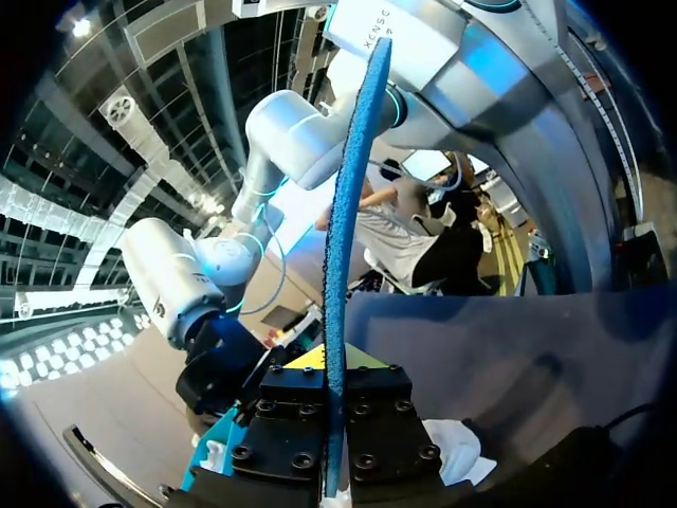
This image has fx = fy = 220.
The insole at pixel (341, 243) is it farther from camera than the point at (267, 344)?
No

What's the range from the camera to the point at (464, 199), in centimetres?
193.9 centimetres

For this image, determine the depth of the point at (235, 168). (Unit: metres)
5.577 metres

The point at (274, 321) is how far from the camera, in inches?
71.4 inches

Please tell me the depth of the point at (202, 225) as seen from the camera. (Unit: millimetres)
5974 millimetres

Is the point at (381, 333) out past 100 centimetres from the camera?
No

